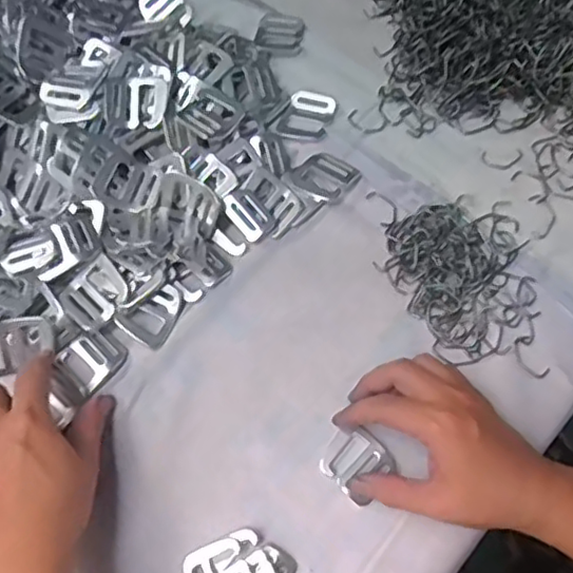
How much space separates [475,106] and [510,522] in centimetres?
32.9

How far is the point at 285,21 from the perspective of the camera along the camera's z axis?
0.582 metres

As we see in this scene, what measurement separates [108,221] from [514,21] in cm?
35.2

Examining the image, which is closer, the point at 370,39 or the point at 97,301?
the point at 97,301

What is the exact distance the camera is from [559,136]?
1.676ft

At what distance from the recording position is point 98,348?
46.4 cm

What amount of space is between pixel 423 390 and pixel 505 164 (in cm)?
21.5

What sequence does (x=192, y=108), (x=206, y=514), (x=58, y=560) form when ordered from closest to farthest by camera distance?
(x=58, y=560) → (x=206, y=514) → (x=192, y=108)

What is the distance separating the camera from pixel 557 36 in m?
0.511

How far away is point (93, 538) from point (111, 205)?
0.229 metres

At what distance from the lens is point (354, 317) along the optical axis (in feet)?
1.519

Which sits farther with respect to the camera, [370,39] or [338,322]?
[370,39]

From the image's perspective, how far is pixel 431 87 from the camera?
53.8cm

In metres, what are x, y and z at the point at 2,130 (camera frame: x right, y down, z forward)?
(-0.204, -0.112, 0.495)

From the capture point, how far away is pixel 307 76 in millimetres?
559

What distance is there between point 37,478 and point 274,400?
6.06 inches

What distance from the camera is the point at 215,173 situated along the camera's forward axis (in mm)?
496

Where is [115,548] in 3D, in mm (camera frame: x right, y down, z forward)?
(-106, 163, 404)

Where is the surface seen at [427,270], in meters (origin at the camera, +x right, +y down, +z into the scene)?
(0.101, -0.011, 0.464)

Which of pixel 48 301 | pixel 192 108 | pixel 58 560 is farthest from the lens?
pixel 192 108

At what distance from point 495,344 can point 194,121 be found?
27.5 centimetres

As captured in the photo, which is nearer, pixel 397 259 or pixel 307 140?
pixel 397 259

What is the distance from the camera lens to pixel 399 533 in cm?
38.6
